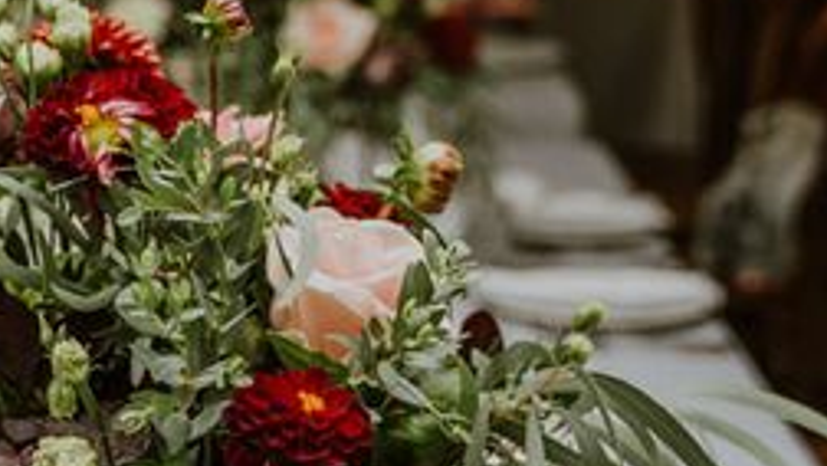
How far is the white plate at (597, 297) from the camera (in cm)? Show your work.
Endpoints: (476, 297), (723, 297)
Physical size ≈ 27.1 cm
Size in the image = 723 - 476 = 247 px
Focal length ≈ 3210 px
Distance from the camera = focal length * physical size / size in the image = 3210 * 27.1 / 247 = 352.2 cm
